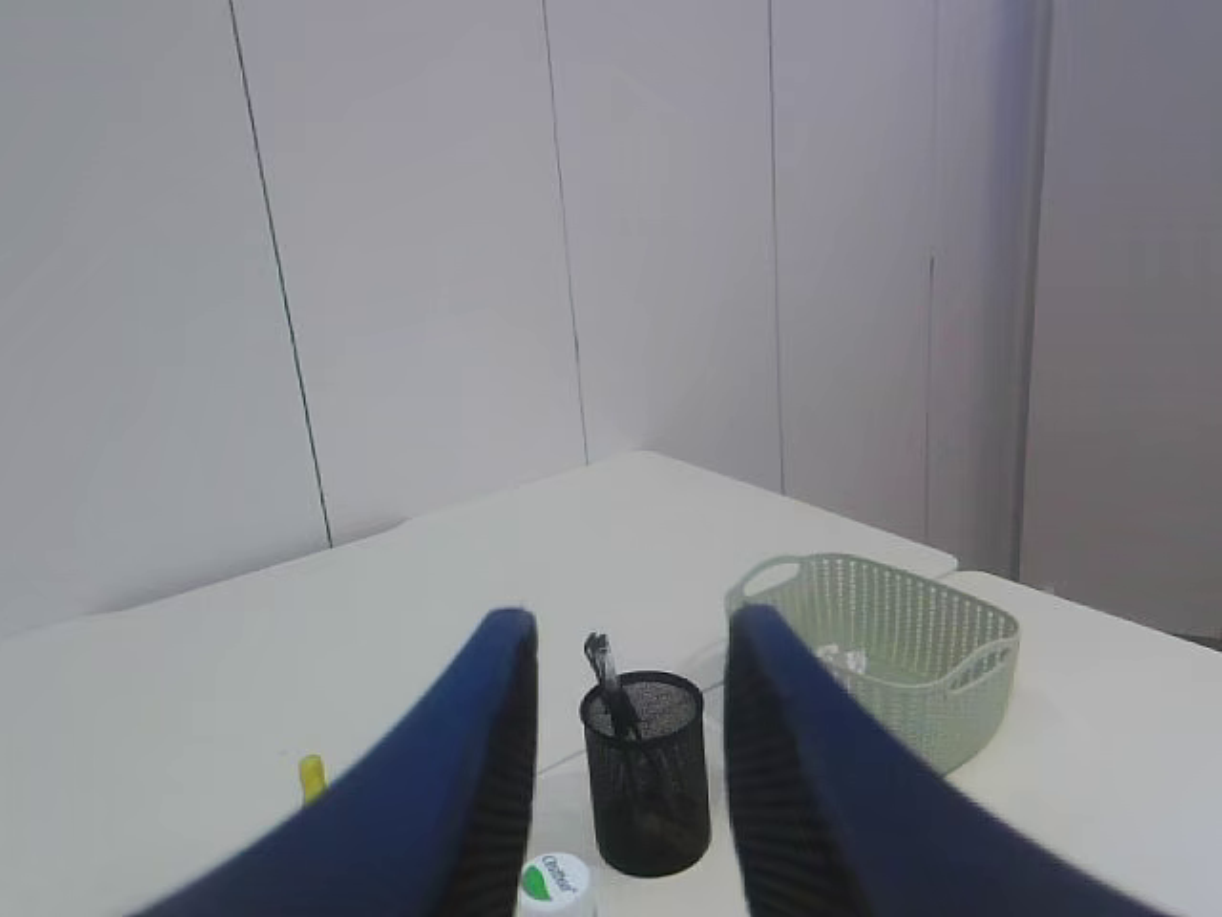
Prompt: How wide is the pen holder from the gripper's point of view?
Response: The pen holder has a width of 7.7 cm.

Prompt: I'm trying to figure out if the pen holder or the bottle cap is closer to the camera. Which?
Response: Between the pen holder and the bottle cap, the one that comes first in depth is the bottle cap.

